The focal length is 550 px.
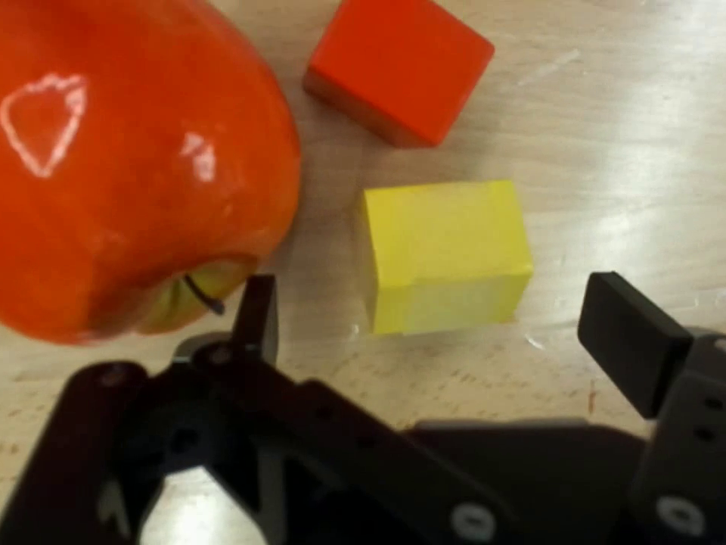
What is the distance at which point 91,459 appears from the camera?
0.082 metres

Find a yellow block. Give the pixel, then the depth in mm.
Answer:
(447, 246), 139 mm

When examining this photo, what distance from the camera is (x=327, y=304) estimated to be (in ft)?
0.577

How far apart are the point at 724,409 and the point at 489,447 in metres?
0.038

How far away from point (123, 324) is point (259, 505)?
4.6 centimetres

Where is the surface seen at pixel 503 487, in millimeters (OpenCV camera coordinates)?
(20, 31, 81)

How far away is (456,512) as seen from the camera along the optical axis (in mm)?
67

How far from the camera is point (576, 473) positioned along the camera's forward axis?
0.085m

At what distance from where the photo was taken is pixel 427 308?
0.476 feet

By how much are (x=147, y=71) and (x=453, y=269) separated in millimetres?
81

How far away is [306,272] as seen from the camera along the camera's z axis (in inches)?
6.80

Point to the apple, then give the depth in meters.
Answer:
(91,173), 0.091 meters

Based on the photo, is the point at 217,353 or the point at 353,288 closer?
the point at 217,353

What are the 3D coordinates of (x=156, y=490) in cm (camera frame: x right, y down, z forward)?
(-4.0, 4.3, 10.7)

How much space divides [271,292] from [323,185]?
0.137 ft

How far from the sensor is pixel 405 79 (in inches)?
5.10

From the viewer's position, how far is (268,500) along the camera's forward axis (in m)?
0.099

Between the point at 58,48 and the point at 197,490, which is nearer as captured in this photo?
the point at 58,48
